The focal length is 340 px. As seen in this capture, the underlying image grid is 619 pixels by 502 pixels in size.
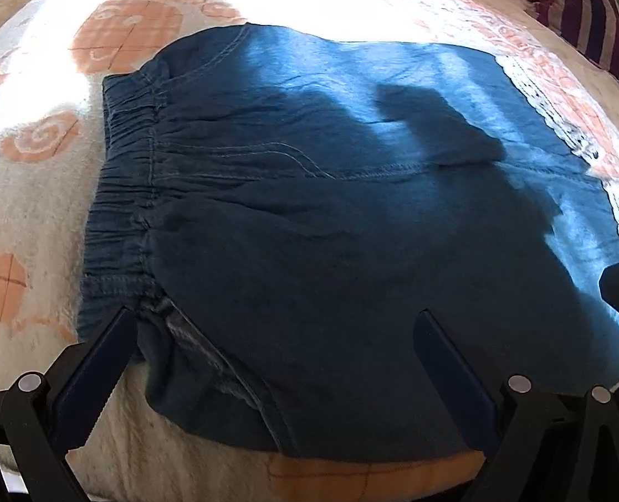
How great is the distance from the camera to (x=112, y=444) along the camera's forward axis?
125mm

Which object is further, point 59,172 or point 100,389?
point 59,172

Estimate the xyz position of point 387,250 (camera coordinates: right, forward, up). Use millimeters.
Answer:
(43, 184, 0)

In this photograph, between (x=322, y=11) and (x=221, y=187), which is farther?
(x=322, y=11)

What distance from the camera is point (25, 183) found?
16.8cm

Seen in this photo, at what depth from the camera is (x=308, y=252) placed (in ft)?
0.551

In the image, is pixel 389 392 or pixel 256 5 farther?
pixel 256 5

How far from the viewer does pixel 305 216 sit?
17.8 centimetres

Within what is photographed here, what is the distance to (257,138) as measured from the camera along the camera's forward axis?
0.198 meters

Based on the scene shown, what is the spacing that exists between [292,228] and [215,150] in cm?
6.7

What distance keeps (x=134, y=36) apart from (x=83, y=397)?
13.55 inches

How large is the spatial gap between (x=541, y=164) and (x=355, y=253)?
23.2cm

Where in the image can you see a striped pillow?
(596, 17)

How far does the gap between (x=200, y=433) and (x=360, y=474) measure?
8.8cm

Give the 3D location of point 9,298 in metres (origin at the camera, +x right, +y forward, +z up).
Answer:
(-0.169, 0.136, -0.033)

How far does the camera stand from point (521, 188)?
0.780 feet

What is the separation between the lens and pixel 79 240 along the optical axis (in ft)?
0.525

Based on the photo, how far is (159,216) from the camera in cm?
15.0
